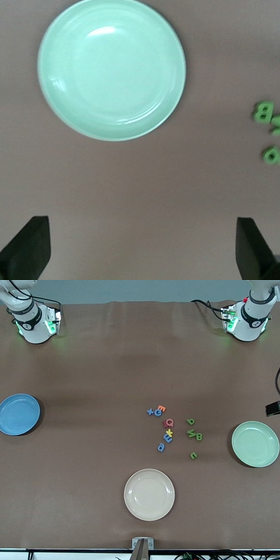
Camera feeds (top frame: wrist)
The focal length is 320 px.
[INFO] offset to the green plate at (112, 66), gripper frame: Left: 2 inches; up: 4 inches; forward: 12 inches
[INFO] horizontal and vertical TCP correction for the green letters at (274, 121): Right: 7 inches; up: 1 inch
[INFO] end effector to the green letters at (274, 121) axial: 13 inches
